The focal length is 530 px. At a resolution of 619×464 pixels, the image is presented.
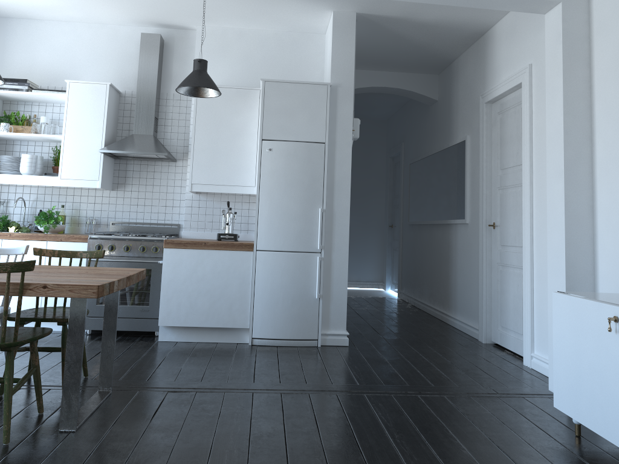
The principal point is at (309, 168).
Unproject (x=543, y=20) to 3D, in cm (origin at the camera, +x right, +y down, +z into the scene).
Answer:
(190, -120, 432)

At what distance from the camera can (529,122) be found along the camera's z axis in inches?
174

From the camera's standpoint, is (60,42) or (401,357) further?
(60,42)

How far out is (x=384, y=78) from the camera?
22.7ft

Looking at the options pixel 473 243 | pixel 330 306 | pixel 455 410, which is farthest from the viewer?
pixel 473 243

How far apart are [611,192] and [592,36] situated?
1.09 meters

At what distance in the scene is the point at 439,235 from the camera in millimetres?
6645

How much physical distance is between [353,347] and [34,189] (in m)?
3.55

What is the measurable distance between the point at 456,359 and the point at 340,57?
2.86 meters

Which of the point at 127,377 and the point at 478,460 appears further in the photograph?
the point at 127,377

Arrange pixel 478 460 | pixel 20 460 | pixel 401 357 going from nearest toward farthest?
1. pixel 20 460
2. pixel 478 460
3. pixel 401 357

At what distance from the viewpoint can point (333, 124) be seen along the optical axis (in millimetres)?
4962

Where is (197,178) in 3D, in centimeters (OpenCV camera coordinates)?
(-106, 9, 505)

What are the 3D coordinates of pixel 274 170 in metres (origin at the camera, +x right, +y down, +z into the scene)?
(-0.32, 0.01, 4.78)

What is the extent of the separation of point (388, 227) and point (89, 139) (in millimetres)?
5675

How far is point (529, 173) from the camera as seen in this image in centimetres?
437

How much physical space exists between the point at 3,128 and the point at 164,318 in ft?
8.05

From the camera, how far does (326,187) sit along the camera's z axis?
4.89m

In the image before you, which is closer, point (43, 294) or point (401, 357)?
point (43, 294)

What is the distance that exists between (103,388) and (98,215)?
102 inches

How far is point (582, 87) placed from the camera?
362cm

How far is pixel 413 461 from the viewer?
239cm

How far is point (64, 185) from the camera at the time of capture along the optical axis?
16.7 ft
